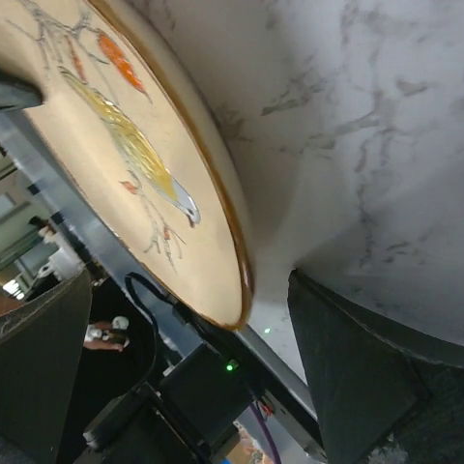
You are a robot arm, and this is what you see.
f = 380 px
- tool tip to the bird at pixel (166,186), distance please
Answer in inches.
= 1.8
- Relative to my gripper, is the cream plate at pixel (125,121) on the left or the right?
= left
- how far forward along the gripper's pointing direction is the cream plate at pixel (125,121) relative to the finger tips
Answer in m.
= 0.059
